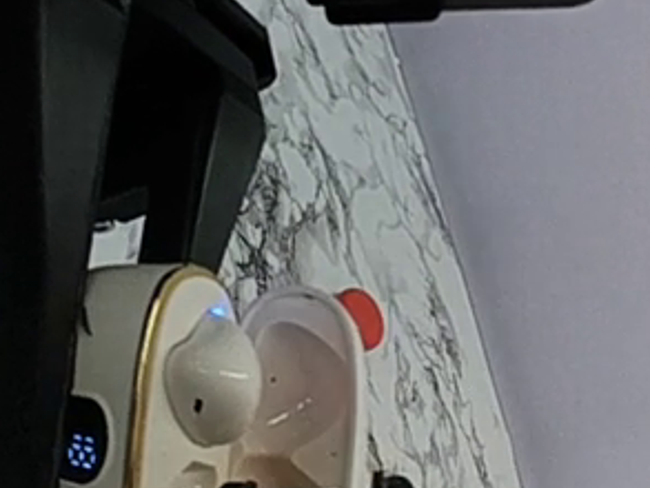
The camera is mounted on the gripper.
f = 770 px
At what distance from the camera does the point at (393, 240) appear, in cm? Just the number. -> 69.2
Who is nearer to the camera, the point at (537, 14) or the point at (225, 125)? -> point at (225, 125)
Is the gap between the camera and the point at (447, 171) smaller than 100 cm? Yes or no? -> yes
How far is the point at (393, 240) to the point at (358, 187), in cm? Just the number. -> 5.9
